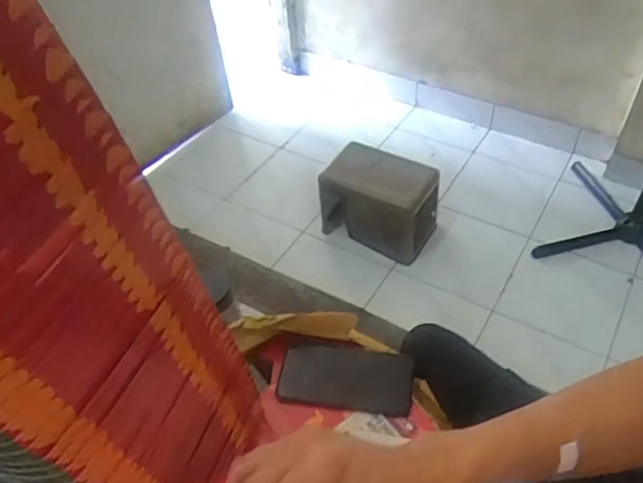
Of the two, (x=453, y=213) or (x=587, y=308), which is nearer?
(x=587, y=308)

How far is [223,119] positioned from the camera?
6.414ft

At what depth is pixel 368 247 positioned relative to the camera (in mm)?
1522

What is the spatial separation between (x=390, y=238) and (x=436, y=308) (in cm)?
23.6

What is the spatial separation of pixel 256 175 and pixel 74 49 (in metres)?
0.643

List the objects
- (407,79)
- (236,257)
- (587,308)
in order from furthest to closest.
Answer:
(407,79) > (236,257) > (587,308)

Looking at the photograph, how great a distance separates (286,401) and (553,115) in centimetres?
147.9

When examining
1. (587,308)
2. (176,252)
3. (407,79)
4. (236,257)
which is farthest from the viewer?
(407,79)

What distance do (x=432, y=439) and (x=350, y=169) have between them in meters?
1.112

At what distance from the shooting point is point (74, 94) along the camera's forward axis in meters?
0.331

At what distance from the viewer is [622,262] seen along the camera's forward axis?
1.424 metres

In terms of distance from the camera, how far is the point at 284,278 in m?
1.469

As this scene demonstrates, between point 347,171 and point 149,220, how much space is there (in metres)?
1.044

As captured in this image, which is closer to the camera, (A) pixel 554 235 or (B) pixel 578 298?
(B) pixel 578 298

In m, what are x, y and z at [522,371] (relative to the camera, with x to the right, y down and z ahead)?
(0.473, 0.304, 1.217)

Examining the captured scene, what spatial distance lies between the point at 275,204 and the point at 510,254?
89.5 centimetres

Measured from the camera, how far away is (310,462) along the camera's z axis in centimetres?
30.1

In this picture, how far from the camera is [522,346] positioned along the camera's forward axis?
1.270 metres

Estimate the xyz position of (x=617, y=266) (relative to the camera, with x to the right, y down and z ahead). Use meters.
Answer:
(0.816, 0.067, 1.414)

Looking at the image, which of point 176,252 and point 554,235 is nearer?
point 176,252

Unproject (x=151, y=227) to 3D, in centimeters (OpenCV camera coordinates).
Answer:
(-12.1, -1.0, 40.5)

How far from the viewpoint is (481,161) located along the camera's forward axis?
5.836 feet

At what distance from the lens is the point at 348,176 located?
4.632 ft
